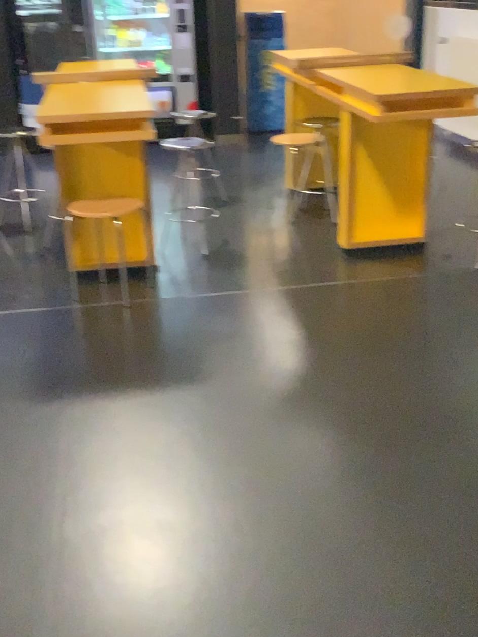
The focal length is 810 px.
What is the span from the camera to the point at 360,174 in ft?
14.2

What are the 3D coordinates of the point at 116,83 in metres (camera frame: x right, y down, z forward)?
(-0.62, -1.19, 4.15)

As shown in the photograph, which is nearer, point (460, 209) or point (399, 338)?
point (399, 338)

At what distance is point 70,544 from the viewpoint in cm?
222

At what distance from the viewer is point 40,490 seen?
247 cm

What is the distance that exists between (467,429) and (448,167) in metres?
2.53

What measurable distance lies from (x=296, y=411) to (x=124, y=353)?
2.85ft

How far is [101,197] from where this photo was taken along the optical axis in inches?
164

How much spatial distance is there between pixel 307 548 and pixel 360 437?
60 centimetres

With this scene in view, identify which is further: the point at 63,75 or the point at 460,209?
the point at 460,209

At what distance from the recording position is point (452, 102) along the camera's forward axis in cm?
376

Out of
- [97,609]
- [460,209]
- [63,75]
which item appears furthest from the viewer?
[460,209]

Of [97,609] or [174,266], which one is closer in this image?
[97,609]

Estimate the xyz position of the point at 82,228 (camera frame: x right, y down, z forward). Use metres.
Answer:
(-0.83, -0.48, 4.32)

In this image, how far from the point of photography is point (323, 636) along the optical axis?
1873mm

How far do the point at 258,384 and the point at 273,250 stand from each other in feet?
5.39

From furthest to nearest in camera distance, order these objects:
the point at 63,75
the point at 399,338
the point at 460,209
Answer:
1. the point at 460,209
2. the point at 63,75
3. the point at 399,338

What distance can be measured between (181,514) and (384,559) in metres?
0.60

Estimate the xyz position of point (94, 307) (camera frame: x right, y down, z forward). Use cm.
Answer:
(-69, -5, 387)

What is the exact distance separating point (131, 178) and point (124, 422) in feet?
5.25

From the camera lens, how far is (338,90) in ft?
13.6

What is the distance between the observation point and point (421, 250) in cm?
445

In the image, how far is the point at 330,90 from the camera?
4.19 metres
